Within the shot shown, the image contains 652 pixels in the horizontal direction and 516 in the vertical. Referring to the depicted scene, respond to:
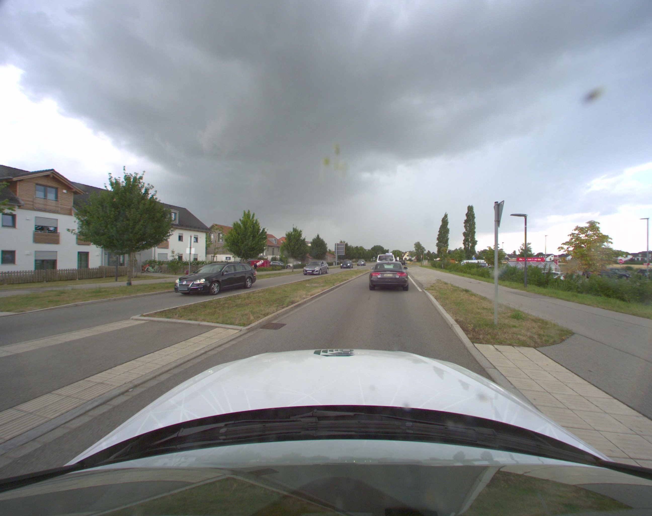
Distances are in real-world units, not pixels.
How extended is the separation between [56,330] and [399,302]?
9003mm

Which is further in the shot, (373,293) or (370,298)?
(373,293)

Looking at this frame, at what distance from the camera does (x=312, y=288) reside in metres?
11.8

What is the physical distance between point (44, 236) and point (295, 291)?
25.7 metres

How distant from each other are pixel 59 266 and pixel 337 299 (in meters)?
28.3

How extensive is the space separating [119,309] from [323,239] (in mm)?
42274

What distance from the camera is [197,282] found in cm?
1043

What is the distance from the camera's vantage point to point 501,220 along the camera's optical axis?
16.8 ft

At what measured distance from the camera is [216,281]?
36.0 feet

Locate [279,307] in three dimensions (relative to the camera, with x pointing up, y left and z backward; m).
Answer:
(-1.51, 1.56, -7.42)

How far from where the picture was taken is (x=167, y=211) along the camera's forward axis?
15875 mm

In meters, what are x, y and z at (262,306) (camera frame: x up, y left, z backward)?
(-1.53, 2.11, -7.59)

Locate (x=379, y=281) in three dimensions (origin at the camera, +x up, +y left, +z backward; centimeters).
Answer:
(-111, -216, -1084)

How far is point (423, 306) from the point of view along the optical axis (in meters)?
7.65

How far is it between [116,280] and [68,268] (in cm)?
675

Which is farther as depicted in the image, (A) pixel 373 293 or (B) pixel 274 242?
(B) pixel 274 242

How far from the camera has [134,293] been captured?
10.9m

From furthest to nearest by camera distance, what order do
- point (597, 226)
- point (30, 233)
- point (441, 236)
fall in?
point (441, 236), point (30, 233), point (597, 226)

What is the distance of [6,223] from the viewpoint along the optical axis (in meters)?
19.5

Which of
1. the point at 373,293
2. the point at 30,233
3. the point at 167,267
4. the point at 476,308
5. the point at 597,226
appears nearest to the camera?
the point at 476,308

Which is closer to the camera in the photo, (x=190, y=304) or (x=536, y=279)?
(x=190, y=304)

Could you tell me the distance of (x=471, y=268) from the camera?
33.7 metres

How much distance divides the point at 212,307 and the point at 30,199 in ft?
84.8
